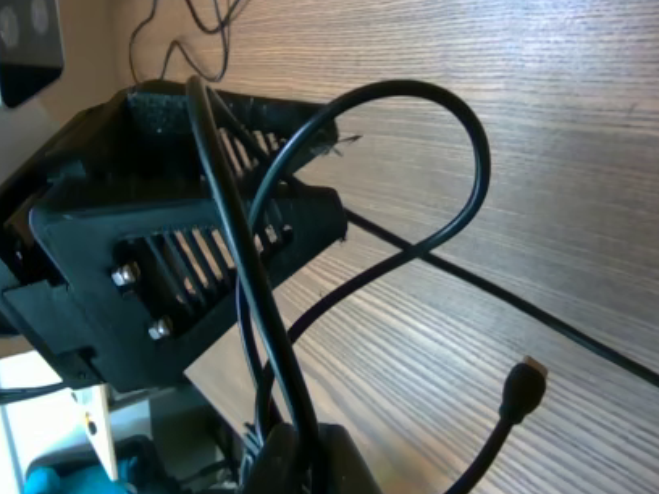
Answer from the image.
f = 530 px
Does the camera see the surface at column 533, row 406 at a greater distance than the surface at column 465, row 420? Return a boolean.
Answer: False
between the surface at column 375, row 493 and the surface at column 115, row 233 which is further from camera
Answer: That's the surface at column 115, row 233.
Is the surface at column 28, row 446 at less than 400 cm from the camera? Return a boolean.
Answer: True
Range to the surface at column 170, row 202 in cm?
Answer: Depth: 13.1 cm.
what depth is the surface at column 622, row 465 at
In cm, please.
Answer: 25.5 cm from the camera.
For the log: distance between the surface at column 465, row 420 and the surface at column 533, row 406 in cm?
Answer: It comes to 6.2 cm.
